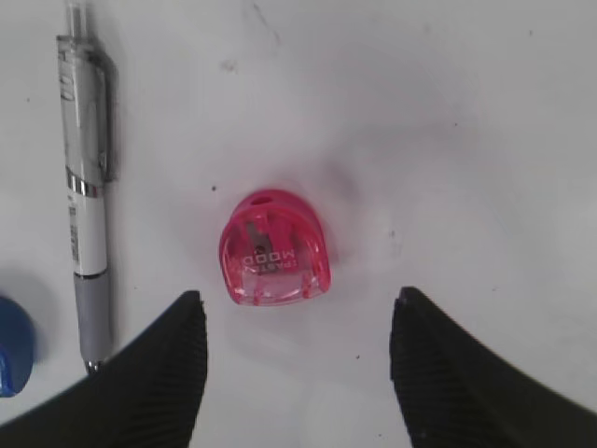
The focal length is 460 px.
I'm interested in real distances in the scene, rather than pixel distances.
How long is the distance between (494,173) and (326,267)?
0.07 m

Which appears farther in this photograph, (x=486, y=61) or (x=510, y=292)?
(x=510, y=292)

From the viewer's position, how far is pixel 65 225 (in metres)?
0.18

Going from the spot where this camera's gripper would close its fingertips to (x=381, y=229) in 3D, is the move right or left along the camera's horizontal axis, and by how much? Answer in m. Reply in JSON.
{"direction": "right", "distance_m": 0.031}

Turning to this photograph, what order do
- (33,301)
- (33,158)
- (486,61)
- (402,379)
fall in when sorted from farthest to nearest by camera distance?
(33,301), (33,158), (486,61), (402,379)

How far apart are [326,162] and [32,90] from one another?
0.10 metres

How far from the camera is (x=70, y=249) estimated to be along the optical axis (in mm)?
180

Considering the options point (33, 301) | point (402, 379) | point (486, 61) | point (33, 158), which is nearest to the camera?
point (402, 379)

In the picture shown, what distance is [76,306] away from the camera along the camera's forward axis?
0.586 ft

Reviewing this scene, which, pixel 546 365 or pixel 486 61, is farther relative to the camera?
pixel 546 365

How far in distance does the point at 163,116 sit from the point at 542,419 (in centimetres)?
13.9

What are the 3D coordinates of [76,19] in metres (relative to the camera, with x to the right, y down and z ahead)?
(-0.071, -0.059, 0.147)

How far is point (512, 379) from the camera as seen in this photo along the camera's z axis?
77 mm

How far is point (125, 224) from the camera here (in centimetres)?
17.5

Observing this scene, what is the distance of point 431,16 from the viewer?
0.14 meters

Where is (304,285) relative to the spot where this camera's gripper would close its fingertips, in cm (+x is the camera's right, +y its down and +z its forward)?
(0.3, 0.2, 3.8)

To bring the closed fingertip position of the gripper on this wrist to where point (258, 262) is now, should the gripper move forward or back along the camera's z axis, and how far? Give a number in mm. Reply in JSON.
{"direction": "forward", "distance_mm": 35}

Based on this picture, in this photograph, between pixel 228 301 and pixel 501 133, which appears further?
pixel 228 301

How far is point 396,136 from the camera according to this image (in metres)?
0.16

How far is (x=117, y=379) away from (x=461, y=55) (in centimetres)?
13.2

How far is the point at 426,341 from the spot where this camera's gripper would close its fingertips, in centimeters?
4.0

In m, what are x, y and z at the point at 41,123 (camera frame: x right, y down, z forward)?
(-0.091, -0.029, 0.163)

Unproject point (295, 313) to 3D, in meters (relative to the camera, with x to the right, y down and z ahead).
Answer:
(-0.002, 0.043, 0.183)

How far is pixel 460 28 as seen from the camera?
144mm

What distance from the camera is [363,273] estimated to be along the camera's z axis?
17.5 cm

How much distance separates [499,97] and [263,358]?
5.29 inches

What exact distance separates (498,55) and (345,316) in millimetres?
108
